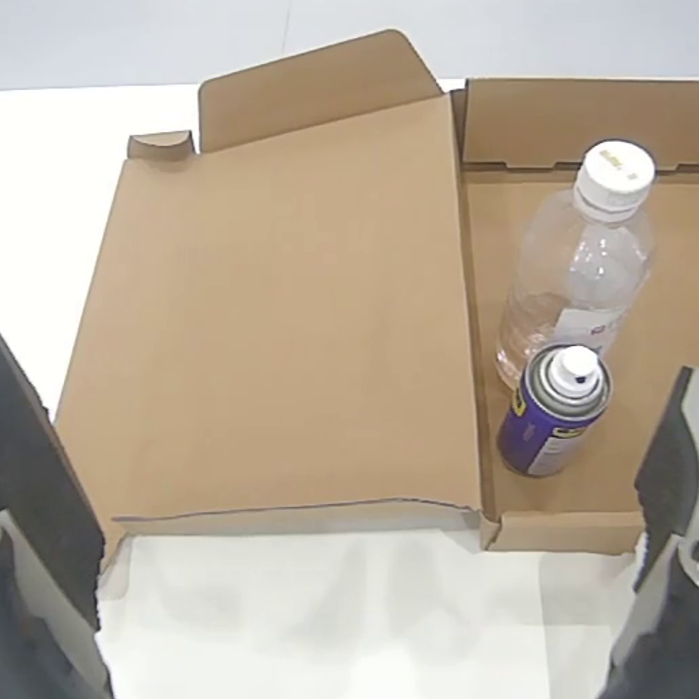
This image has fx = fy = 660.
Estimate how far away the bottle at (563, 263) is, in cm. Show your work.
True size ≈ 5.8 cm
Edge pixels: (521, 252), (640, 284)
Apparent size = √((640 - 521)² + (284 - 252)²) = 123 px
Distance = focal length × true size / apparent size = 660 × 5.8 / 123 = 31.1 cm
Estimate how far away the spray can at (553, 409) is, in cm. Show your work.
True size ≈ 3.8 cm
Edge pixels: (516, 389), (586, 428)
Apparent size = √((586 - 516)² + (428 - 389)²) = 80 px
Distance = focal length × true size / apparent size = 660 × 3.8 / 80 = 31.4 cm
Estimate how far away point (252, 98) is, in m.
0.490
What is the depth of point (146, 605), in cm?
37.1
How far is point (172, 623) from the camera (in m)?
0.365
